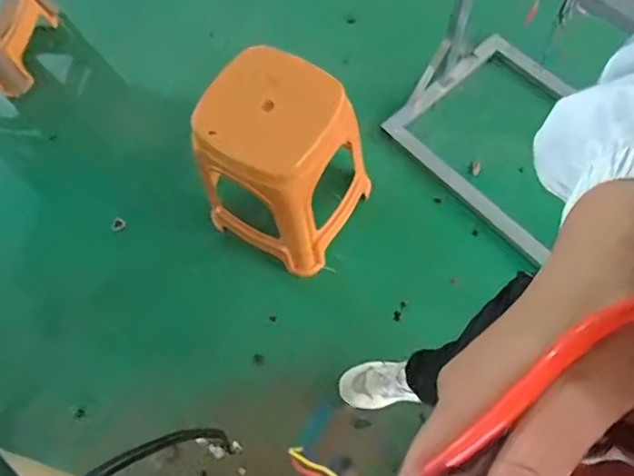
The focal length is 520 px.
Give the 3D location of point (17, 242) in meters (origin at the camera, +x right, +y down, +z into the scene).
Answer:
(-0.825, 0.011, 1.435)

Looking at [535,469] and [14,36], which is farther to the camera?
[14,36]

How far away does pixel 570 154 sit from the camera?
267 millimetres

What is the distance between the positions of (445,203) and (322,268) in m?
0.37

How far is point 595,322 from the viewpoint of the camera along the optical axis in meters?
0.16

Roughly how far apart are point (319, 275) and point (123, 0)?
1.11m

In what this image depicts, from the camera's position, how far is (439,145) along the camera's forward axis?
1510mm

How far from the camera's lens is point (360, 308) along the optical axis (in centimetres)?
138.6

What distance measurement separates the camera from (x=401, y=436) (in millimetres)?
1199

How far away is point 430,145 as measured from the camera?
59.27 inches

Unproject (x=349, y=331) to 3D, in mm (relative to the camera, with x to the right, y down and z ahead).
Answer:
(86, 247, 1381)

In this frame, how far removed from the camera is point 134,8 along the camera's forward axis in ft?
5.59

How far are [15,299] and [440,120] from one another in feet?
4.24

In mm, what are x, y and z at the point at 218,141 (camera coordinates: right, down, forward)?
(-194, -190, 1024)

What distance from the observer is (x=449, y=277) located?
1362 mm

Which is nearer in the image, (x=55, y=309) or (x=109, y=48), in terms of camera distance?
(x=55, y=309)

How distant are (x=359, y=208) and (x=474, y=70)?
552 millimetres

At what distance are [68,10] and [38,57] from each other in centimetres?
18.0

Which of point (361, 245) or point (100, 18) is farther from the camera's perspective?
point (100, 18)

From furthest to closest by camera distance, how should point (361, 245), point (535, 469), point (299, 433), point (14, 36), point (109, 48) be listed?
point (109, 48) → point (14, 36) → point (361, 245) → point (299, 433) → point (535, 469)

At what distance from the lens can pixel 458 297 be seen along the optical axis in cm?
134.6

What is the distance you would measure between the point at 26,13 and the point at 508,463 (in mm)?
1926

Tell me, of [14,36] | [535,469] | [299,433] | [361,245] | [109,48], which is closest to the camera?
[535,469]
